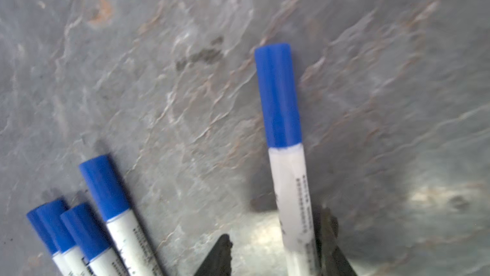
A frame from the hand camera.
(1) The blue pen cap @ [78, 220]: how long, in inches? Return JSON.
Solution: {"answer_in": 1.3}
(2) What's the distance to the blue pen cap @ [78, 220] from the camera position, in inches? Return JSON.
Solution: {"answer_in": 5.6}
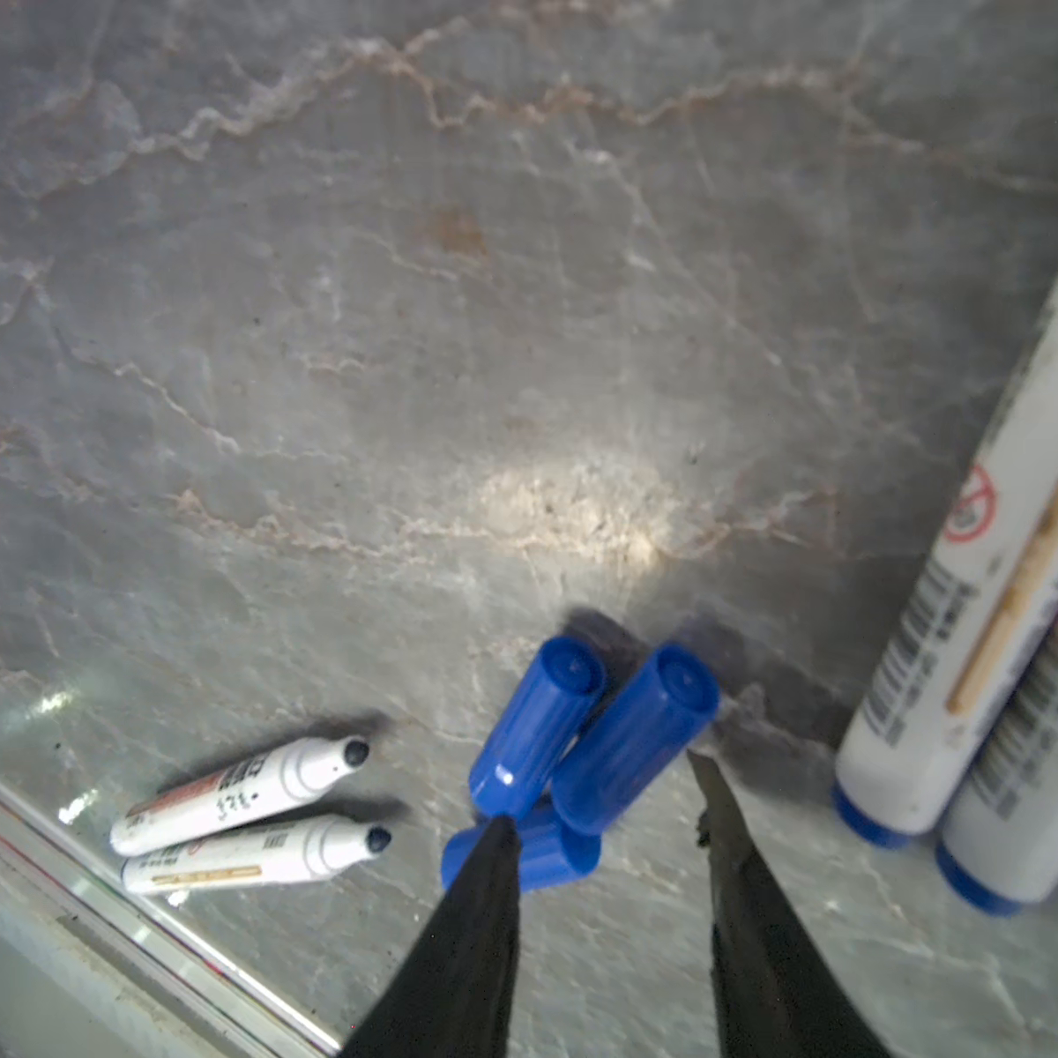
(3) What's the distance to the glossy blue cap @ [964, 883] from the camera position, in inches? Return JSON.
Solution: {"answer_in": 3.2}
